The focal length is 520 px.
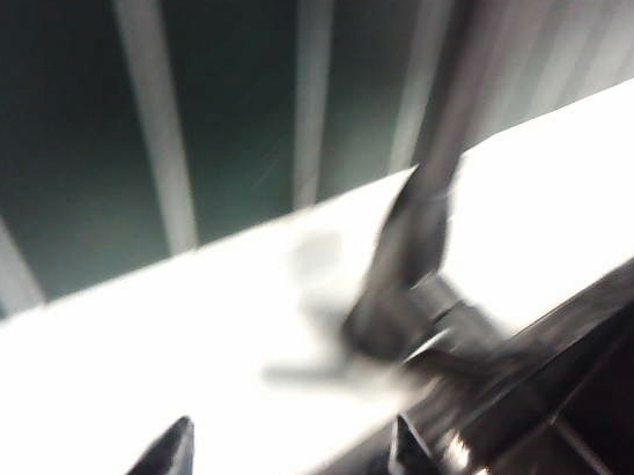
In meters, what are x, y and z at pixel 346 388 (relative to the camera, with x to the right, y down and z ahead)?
(0.017, 0.088, 0.308)

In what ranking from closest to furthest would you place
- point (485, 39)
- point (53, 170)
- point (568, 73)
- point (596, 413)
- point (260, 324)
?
point (485, 39) < point (53, 170) < point (260, 324) < point (568, 73) < point (596, 413)

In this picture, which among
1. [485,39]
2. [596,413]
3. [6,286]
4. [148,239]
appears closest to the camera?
[485,39]

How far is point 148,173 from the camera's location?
0.24m

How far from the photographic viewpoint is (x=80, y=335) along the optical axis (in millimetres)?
274

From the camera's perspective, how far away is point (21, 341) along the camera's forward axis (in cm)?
25.6

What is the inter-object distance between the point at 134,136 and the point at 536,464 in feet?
1.52

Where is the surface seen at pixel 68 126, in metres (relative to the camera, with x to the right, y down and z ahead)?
(-0.095, -0.043, 0.207)

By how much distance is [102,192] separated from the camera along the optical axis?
237 mm

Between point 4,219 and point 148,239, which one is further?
point 148,239

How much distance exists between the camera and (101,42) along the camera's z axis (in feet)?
0.63

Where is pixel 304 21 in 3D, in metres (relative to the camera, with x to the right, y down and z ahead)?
(-0.005, -0.096, 0.232)

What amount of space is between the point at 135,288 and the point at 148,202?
5.1 cm

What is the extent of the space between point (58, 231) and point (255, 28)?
124mm

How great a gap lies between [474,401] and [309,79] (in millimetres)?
205

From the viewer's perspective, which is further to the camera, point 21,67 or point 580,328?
point 580,328

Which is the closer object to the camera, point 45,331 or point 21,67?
point 21,67

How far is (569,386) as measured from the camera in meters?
0.47

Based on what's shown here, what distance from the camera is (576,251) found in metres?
0.40

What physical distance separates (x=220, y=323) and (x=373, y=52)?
0.18m

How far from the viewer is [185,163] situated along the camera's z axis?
25.1 centimetres

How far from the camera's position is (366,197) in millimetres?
349

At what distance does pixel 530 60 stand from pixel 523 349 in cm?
19.9
